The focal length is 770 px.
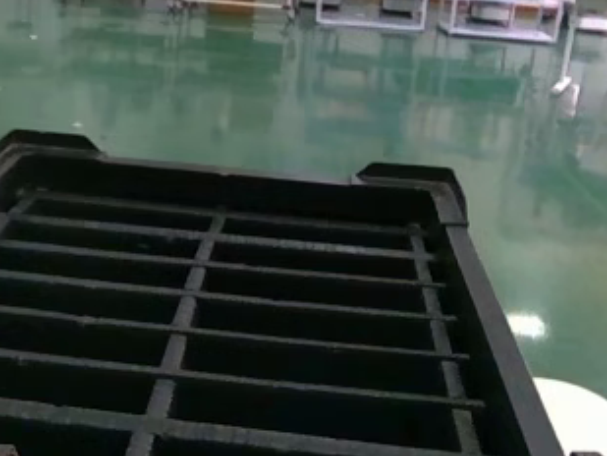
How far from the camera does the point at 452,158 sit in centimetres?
370.1

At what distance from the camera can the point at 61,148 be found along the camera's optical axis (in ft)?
1.963

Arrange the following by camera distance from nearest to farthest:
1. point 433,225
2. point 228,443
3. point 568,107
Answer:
1. point 228,443
2. point 433,225
3. point 568,107

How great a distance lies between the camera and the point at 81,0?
686.3 centimetres

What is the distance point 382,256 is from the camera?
521mm

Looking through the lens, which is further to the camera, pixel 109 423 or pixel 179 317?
pixel 179 317

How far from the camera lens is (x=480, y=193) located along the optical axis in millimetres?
3266

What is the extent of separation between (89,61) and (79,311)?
464.1 centimetres

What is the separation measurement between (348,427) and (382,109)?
4.119m

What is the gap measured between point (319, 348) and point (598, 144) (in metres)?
4.118

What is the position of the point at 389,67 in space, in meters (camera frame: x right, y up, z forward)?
(0.613, 1.147, 5.470)

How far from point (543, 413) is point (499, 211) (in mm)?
2862

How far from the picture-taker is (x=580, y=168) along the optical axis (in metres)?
3.781

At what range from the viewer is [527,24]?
710.5cm

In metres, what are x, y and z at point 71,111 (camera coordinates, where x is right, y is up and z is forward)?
(-1.172, 0.590, 3.786)

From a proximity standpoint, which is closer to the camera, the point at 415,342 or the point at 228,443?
the point at 228,443

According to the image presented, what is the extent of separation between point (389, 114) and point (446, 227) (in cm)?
389.4

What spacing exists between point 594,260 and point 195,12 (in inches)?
192.92

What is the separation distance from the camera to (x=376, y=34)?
6638mm

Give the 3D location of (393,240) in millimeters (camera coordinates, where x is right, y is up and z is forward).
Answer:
(63, -8, 558)

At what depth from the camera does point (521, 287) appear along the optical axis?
2.498m

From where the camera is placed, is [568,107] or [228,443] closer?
[228,443]

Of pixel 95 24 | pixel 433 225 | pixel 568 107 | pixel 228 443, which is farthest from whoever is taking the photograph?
pixel 95 24
